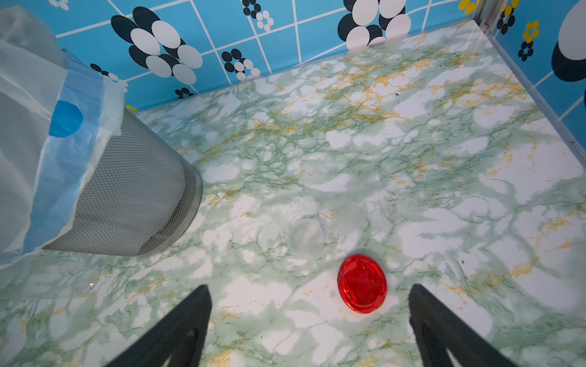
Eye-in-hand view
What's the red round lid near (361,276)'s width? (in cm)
The red round lid near (361,276): about 6.1cm.
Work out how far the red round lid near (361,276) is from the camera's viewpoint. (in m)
That's 0.264m.
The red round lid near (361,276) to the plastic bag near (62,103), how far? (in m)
Roughly 0.339m.
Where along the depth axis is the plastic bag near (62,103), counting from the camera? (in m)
The plastic bag near (62,103) sits about 0.171m away.
